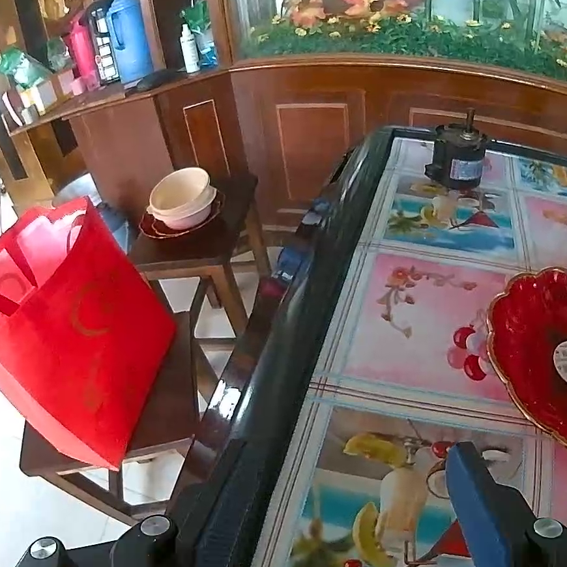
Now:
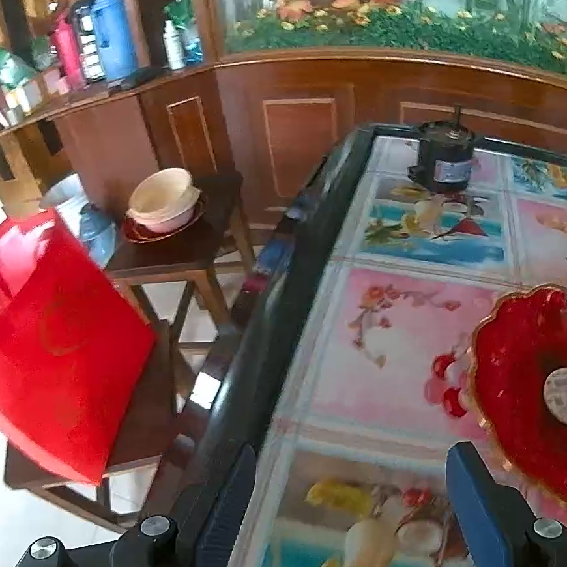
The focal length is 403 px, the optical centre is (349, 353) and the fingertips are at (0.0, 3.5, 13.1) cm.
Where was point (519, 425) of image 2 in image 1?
[533, 387]
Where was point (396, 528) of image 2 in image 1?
[427, 476]
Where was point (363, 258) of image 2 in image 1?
[387, 244]
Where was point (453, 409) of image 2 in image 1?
[474, 373]
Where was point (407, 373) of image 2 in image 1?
[431, 342]
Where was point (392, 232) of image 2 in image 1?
[412, 223]
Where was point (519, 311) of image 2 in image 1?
[529, 289]
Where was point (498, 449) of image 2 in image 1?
[515, 405]
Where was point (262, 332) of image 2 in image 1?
[286, 328]
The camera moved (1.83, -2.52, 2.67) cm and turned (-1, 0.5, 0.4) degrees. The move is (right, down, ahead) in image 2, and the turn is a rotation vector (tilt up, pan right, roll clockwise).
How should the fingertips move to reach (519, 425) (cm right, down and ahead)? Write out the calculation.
Match in image 1: (533, 387)
Lens distortion: too large to triangulate
Depth ≈ 21.4 cm
Right of the camera ≈ 9.8 cm
Down from the camera ≈ 4.1 cm
From the fingertips = (right, down, depth) - fingertips = (9.8, 4.1, 21.4) - (0.0, 3.5, 13.1) = (9.8, 0.6, 8.3) cm
Between the fingers? no
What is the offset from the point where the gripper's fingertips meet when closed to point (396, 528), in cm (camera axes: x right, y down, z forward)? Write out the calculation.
Match in image 1: (427, 476)
Lens distortion: too large to triangulate
Depth ≈ 19.7 cm
Right of the camera ≈ 2.5 cm
Down from the camera ≈ 9.2 cm
From the fingertips = (right, down, depth) - fingertips = (2.5, 9.2, 19.7) - (0.0, 3.5, 13.1) = (2.5, 5.7, 6.6) cm
Between the fingers? no
